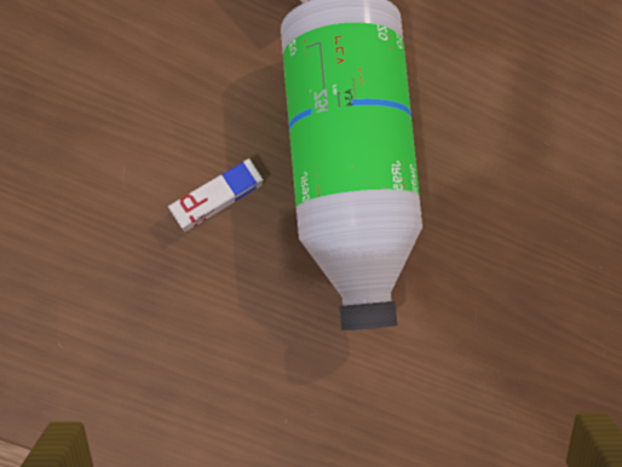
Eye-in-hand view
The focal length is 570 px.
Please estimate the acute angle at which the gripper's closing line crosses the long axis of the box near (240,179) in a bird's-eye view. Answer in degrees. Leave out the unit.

33

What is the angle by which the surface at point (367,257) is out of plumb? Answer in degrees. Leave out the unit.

58

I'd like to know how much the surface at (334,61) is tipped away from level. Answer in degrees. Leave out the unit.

21

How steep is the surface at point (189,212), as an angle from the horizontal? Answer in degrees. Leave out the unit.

1

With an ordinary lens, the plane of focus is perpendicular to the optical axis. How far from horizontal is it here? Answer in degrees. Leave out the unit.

11

